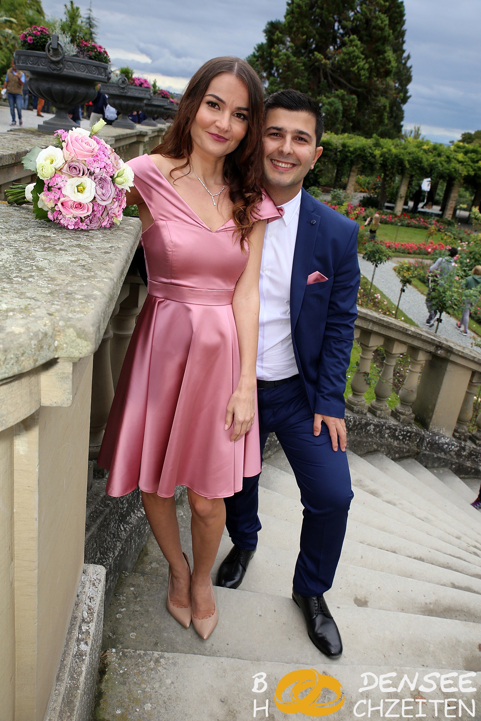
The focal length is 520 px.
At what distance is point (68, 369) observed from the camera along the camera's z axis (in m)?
0.80

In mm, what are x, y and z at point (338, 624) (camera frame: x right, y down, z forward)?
(443, 1192, 2336)

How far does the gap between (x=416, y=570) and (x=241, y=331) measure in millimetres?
2109

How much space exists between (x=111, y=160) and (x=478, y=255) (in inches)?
616

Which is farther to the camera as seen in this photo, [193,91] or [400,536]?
[400,536]

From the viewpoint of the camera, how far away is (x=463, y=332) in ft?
45.0

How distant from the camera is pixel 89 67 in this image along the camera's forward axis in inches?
189

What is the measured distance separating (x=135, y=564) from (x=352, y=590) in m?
1.15

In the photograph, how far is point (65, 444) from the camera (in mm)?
1194

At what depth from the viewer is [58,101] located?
5.09 meters

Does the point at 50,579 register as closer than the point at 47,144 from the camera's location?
Yes

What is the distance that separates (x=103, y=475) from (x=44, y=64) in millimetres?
4192

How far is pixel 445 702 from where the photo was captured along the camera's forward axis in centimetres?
196

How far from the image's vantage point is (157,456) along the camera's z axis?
1850mm

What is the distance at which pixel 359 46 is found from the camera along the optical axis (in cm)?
3522

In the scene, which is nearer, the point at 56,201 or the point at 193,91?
the point at 56,201

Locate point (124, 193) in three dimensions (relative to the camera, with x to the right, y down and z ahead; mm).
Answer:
(-349, -503, 1562)

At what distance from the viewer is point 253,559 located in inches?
107

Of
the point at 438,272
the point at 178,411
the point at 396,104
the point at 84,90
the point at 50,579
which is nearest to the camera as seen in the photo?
the point at 50,579

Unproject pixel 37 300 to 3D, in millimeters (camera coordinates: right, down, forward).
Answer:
(-323, -95, 826)

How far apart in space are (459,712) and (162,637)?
1.15m

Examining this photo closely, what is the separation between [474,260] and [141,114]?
11.1m

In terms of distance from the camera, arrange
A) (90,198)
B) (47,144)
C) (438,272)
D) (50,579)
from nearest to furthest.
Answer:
(50,579), (90,198), (47,144), (438,272)
